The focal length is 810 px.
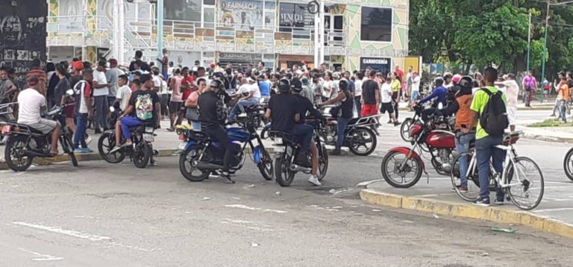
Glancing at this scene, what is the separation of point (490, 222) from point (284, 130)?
13.5ft

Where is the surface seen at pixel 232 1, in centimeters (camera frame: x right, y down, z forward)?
(-330, -804, 4919)

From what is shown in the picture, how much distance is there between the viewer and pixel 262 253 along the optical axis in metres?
8.48

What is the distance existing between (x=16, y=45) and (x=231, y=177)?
8.72m

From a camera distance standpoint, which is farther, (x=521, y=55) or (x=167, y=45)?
(x=521, y=55)

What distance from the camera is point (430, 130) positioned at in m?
13.8

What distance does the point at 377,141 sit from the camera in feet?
74.2

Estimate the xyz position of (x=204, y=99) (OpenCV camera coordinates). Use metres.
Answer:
(-1.43, -0.59, 14.09)

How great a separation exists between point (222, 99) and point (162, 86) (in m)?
9.80

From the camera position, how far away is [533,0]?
193ft

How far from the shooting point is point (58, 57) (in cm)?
4603

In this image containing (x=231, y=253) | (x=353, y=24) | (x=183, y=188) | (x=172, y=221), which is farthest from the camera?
(x=353, y=24)

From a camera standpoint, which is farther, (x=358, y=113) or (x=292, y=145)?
(x=358, y=113)

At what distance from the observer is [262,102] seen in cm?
2492

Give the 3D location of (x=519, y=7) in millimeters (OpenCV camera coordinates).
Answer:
(16740, -9080, 57812)

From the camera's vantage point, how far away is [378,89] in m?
22.1

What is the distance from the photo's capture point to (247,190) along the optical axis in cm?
1348

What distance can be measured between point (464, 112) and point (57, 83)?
1120cm

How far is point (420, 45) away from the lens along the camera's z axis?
6147 centimetres

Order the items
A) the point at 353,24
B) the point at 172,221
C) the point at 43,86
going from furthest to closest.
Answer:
the point at 353,24
the point at 43,86
the point at 172,221

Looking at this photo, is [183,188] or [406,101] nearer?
[183,188]

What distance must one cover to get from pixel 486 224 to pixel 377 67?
4415 centimetres

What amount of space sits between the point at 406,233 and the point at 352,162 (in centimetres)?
787
